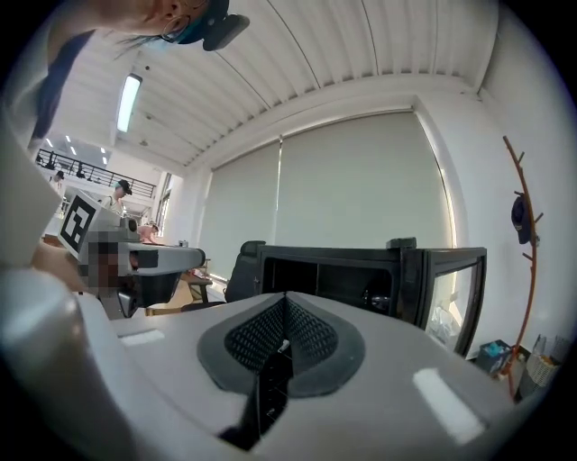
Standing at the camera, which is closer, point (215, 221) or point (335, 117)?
point (335, 117)

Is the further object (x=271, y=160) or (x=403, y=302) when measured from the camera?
(x=271, y=160)

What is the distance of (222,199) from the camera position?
2252 millimetres

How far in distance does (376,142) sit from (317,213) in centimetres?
102.0

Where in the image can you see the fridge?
(361,275)

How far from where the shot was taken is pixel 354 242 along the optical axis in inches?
46.43

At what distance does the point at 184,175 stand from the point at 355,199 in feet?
12.87

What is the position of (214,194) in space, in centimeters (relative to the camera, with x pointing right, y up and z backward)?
(-139.9, 62.9, -242.2)

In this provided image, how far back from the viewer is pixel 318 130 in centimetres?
153.9

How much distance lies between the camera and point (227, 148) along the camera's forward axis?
2.10 m

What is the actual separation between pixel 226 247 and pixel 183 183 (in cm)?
254.1

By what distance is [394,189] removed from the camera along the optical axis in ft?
3.43

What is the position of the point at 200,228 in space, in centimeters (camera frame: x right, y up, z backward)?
(-171.3, -3.5, -246.2)

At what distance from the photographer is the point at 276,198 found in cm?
167.9

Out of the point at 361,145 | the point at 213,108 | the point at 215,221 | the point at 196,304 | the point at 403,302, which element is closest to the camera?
the point at 403,302

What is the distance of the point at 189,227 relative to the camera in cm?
238.8

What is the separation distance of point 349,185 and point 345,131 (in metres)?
0.72

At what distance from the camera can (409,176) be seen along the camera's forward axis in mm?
979

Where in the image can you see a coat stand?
(533, 271)
